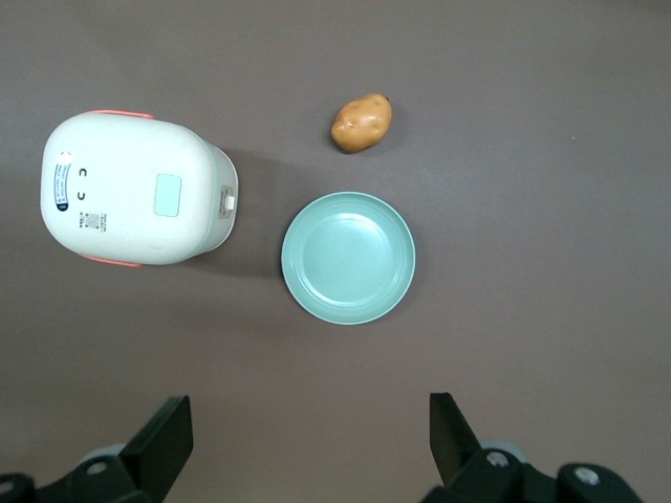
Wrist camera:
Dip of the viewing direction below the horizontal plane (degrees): 85
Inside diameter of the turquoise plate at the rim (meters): 0.18
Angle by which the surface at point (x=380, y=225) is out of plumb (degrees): 74
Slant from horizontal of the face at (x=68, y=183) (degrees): 1
